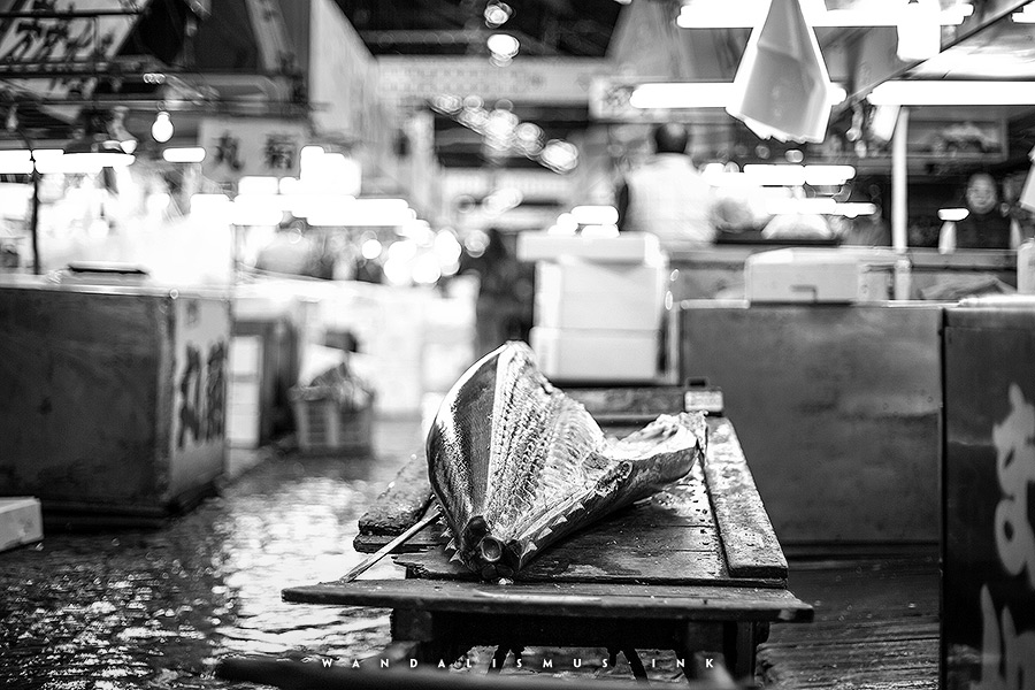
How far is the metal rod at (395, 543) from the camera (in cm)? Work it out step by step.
Edges: (345, 583), (438, 508)
True span ≈ 31.6 cm
Apparent span = √((438 − 345)² + (583 − 508)²) = 119 px
Focal length ≈ 990 px
Distance from the camera = focal length × true span / apparent span = 990 × 31.6 / 119 = 262.9 cm
